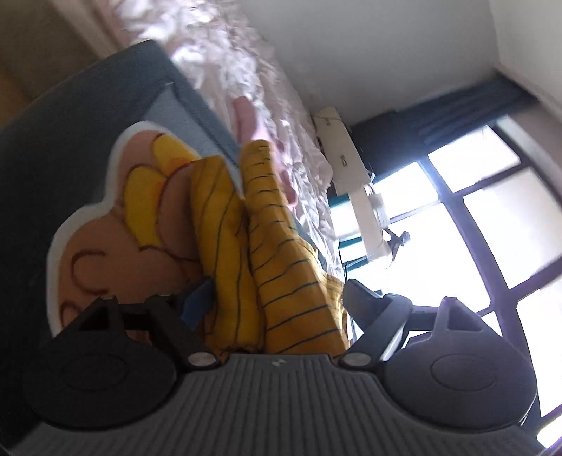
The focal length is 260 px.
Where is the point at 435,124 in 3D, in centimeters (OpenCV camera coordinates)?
(121.6, -75.6, 172.2)

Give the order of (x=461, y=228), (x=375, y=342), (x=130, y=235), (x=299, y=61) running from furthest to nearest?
(x=299, y=61) → (x=461, y=228) → (x=130, y=235) → (x=375, y=342)

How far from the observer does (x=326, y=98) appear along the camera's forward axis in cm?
194.7

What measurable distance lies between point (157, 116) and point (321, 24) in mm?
1920

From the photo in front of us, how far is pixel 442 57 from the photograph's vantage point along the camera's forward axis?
1.592 metres

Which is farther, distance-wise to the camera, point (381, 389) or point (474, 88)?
point (474, 88)

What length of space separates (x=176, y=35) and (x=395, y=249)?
1249 mm

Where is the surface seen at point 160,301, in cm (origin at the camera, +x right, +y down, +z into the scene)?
(-4.6, 3.1, 9.0)

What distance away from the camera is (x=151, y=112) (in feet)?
0.654

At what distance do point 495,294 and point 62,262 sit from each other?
1768mm

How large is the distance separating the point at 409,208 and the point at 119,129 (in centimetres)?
194.8

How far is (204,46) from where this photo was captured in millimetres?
535

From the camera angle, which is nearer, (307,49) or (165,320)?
(165,320)

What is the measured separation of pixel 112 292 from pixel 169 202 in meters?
0.086

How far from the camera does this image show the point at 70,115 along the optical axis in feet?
0.382

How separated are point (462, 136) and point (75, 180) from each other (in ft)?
7.473

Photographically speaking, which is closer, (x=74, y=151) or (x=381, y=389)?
(x=381, y=389)

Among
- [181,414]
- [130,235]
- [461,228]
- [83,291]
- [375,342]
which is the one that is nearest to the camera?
[181,414]

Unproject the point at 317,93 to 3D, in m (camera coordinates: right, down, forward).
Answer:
(0.291, -1.017, 1.918)

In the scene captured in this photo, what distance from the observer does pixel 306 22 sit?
1.511 meters

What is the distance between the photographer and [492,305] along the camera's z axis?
1.102m

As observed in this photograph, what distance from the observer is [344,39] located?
159.1 centimetres

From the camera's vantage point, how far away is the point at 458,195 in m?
1.607
